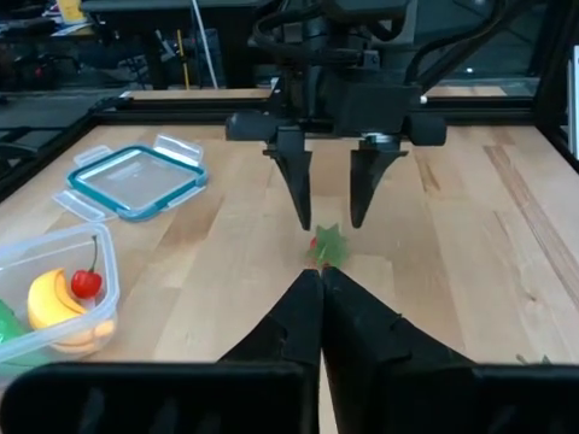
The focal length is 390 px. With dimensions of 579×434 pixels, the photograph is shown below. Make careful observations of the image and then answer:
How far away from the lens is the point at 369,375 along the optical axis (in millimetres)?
63

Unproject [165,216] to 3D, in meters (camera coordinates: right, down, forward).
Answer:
(-0.142, -0.001, 0.446)

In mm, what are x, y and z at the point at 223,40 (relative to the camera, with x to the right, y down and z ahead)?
(-153, -409, 904)

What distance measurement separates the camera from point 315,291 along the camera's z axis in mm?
90

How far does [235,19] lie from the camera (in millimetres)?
874

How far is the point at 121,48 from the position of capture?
107.75 inches

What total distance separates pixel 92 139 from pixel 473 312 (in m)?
0.601

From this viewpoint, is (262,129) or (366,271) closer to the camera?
(262,129)

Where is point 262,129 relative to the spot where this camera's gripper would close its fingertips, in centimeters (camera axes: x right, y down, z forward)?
(-2.9, -8.7, 19.0)

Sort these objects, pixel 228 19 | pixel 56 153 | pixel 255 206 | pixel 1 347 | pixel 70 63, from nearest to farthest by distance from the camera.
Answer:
pixel 1 347 → pixel 255 206 → pixel 56 153 → pixel 228 19 → pixel 70 63

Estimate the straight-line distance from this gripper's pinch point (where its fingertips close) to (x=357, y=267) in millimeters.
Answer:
263

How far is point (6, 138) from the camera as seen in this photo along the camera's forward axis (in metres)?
2.752

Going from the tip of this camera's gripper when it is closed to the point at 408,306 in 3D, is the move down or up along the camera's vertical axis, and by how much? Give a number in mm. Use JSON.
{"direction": "down", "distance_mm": 54}

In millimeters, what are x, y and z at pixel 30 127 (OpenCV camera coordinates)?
(-1958, -679, 2899)

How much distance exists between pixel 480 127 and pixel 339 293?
0.600 m

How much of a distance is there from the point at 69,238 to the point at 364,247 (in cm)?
27.6

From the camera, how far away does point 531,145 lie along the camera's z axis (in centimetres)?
54.2

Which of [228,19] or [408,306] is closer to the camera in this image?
[408,306]

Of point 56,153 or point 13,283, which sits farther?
point 56,153

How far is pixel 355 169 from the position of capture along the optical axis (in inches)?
14.34

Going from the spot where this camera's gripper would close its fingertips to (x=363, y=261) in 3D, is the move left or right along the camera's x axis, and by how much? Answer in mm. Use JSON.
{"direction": "right", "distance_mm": 62}

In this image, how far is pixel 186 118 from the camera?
2.159ft

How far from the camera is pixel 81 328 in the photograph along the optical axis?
0.265 m

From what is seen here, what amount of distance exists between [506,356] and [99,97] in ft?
12.166

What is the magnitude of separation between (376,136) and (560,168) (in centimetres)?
30.9

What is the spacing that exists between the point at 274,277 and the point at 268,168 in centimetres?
20.7

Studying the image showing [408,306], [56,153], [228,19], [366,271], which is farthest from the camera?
[228,19]
